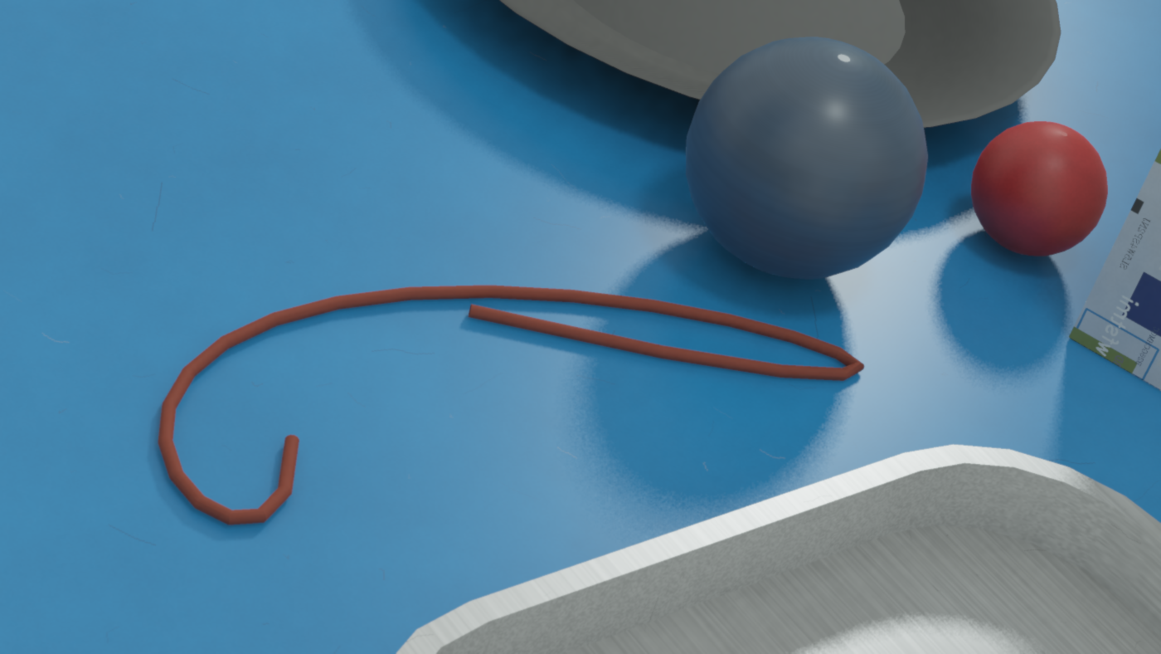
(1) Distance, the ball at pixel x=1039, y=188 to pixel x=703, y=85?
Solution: about 10.5 cm
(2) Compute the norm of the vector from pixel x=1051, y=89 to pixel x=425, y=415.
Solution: about 30.5 cm
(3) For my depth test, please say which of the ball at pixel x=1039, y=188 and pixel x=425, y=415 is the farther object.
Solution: the ball at pixel x=1039, y=188
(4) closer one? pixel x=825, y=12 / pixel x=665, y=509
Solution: pixel x=665, y=509
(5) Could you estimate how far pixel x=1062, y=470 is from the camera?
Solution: about 60.5 cm
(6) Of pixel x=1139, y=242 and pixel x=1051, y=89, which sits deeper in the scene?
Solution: pixel x=1051, y=89
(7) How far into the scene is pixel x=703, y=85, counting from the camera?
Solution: about 72.6 cm
